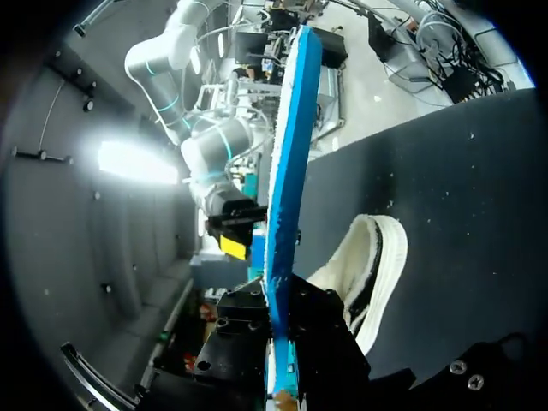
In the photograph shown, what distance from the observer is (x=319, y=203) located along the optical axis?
0.443 metres

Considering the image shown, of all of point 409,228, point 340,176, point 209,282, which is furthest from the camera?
point 209,282

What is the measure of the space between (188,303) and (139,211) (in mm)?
2977

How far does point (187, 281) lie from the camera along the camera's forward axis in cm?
442.8

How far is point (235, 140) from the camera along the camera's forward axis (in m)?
0.395

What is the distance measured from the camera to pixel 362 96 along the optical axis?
1.248 m

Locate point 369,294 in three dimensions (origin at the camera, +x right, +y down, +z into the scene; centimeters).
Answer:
(10.5, 9.7, 17.7)

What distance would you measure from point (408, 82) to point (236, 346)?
3.545 ft

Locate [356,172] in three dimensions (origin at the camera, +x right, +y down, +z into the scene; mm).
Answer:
(134, -66, 290)

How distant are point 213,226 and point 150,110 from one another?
11.968ft

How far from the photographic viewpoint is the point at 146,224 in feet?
10.216

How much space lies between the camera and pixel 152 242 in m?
3.391

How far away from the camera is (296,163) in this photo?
0.058 metres

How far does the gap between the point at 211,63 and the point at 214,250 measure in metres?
5.931

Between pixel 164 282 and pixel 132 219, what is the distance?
200.7 centimetres

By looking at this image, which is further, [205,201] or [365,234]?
[205,201]

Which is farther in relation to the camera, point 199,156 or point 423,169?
point 199,156

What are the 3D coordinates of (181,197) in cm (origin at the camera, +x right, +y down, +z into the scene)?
(-284.5, -39.1, 474.5)

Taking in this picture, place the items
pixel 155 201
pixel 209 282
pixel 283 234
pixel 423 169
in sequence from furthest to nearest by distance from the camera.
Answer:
pixel 155 201
pixel 209 282
pixel 423 169
pixel 283 234

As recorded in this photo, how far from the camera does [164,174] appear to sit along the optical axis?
9.049ft

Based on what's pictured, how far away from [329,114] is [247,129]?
1.728m

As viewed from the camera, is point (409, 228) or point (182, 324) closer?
point (409, 228)

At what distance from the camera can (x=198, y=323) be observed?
3.911 metres
